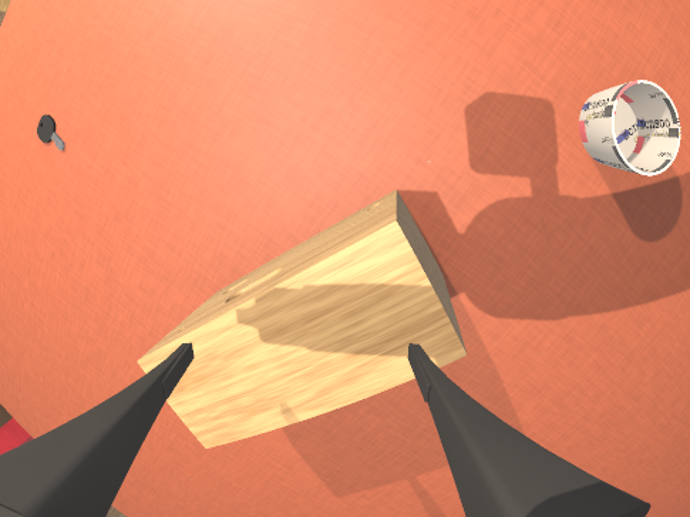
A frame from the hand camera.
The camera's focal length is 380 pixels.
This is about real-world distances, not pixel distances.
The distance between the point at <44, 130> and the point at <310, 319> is 285 millimetres.
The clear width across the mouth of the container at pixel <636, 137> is 48 millimetres.
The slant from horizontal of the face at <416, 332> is 0 degrees.
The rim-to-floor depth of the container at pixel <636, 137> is 41 millimetres.
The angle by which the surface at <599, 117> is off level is 88 degrees.
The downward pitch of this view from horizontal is 72 degrees.
